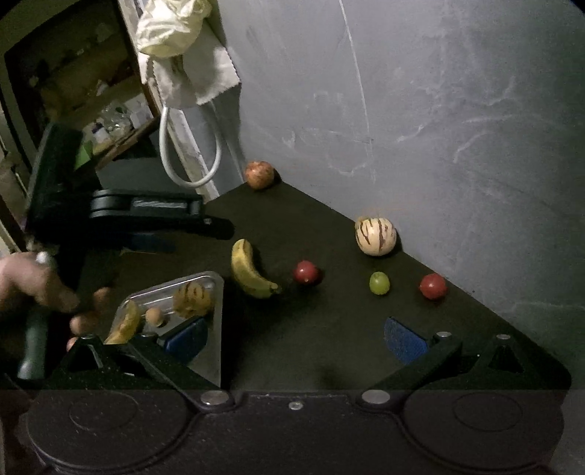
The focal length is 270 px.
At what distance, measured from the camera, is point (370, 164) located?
325mm

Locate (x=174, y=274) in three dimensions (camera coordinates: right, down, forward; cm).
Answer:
(-20.2, 6.1, 43.8)

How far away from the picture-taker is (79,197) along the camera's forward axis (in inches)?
5.87

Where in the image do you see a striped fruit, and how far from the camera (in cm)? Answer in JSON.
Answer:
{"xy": [192, 298], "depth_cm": 31.3}

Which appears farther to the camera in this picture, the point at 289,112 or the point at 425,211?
the point at 289,112

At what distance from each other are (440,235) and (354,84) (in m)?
0.194

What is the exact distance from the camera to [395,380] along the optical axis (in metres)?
0.061

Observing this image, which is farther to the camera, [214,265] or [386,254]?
[214,265]

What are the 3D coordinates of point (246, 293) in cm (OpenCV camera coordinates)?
(-5.8, 6.9, 33.6)

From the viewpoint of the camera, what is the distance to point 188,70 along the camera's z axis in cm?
50.0

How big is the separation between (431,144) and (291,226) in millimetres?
274

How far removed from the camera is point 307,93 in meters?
0.350

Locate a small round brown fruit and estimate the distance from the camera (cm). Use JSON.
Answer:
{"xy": [154, 316], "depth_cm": 34.0}

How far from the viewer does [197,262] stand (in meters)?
0.446

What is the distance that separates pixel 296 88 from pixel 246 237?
0.256m

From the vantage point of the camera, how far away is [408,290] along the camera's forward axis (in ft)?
0.979

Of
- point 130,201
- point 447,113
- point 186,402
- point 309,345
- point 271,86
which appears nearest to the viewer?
point 186,402

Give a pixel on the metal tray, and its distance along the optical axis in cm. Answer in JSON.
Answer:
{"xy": [216, 281], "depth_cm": 37.5}

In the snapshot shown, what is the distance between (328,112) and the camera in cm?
33.6

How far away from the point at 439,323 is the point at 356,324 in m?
0.092
